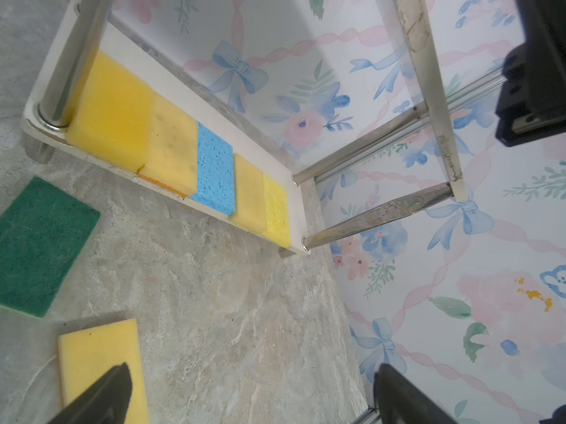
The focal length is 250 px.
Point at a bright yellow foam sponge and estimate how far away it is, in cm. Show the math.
Location: (276, 232)
Edge pixels: (271, 179), (277, 243)
Apparent size = sqrt((277 - 271)^2 + (243 - 179)^2) = 64 px
Real size: about 12.2 cm
Depth = focal length * real size / apparent size = 250 * 12.2 / 64 = 47.7 cm
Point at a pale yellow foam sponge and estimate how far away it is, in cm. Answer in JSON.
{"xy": [110, 126], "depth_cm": 25.8}
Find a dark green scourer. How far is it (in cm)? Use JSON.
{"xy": [12, 271], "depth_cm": 22.3}
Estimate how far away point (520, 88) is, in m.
0.172
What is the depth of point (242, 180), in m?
0.415
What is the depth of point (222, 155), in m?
0.405
